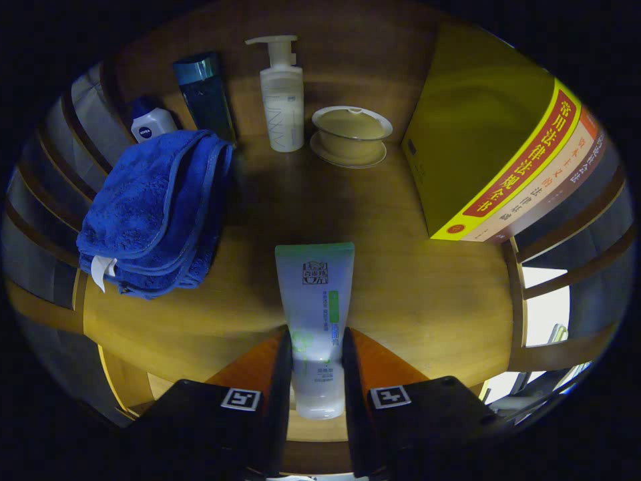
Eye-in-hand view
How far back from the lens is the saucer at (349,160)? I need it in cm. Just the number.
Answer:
22.9
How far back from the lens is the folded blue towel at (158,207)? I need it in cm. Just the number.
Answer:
13.4
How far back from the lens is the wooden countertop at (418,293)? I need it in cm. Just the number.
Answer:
16.3
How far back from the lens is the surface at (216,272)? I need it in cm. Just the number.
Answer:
17.1
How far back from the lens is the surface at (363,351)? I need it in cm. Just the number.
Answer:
10.6
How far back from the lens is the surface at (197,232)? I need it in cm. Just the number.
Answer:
15.2
